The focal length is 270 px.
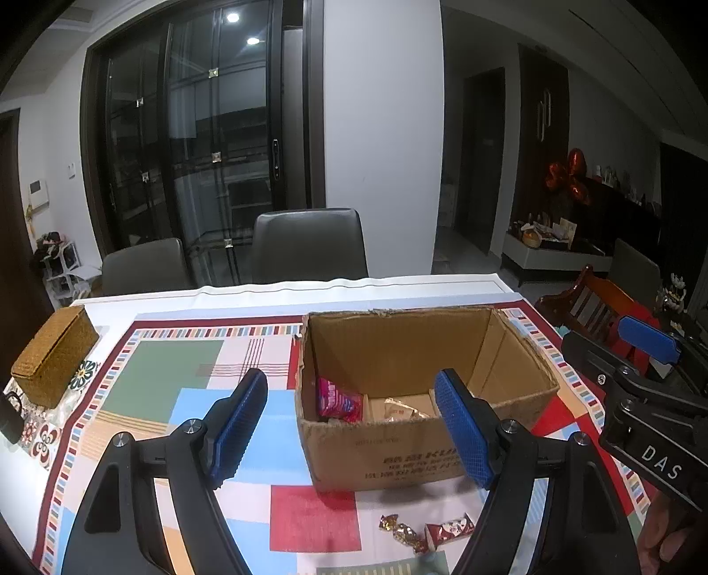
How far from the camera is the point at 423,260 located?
1.467 meters

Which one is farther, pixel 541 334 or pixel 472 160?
pixel 472 160

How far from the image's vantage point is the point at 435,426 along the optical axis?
0.578 ft

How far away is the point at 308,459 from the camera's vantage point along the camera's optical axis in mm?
197

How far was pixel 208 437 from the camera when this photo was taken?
0.227 feet

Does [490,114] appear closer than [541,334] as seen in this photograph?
No

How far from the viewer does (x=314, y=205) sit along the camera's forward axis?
50.29 inches

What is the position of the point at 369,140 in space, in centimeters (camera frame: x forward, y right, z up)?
(110.7, 8.8, 74.5)

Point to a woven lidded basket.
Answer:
(52, 354)

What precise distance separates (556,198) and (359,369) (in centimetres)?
271.3

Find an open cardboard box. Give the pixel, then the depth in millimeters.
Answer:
(398, 455), 196 millimeters

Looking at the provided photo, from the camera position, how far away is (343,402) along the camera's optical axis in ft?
0.993

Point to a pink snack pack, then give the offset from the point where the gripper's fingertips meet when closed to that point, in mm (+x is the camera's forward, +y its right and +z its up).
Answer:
(336, 400), offset (171, -16, -81)

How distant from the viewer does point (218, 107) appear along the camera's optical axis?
3.326ft

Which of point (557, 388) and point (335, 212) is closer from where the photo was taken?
point (557, 388)

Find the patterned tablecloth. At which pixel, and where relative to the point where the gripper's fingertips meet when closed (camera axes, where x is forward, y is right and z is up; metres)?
[177, 376], offset (0.253, -0.295, -0.094)

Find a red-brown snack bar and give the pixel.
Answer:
(449,528)

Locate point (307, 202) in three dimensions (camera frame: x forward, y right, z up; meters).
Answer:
(1.322, -0.223, 0.503)

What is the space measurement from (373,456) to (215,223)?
5.012 feet

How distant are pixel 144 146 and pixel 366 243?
1467mm

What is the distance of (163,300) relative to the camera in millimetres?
595

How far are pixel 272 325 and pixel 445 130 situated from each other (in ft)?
11.330
